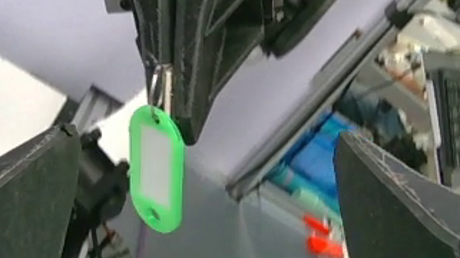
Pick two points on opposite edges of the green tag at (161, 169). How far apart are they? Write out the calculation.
True size: about 1.7 cm
Edges: (131, 169), (184, 169)
Size in pixels = 184 - 131 = 53 px
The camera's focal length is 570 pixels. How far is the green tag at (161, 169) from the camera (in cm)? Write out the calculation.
Distance from the camera = focal length * true size / size in pixels = 570 * 1.7 / 53 = 18.3 cm
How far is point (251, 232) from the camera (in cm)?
90.2
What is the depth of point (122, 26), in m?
0.860
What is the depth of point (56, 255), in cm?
13.4
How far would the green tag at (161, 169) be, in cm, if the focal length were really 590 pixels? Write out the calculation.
Distance from the camera = focal length * true size / size in pixels = 590 * 1.7 / 53 = 18.9 cm
